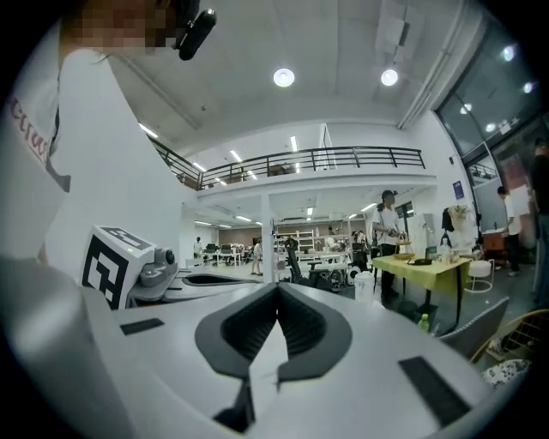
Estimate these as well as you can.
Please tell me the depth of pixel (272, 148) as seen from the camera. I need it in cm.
606.5 cm
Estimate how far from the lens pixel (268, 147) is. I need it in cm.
594.2 cm
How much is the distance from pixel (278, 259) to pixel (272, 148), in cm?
535.8 cm
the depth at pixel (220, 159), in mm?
6512 mm
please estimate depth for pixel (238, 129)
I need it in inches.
160.6 in
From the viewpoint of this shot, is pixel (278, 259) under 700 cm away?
Yes
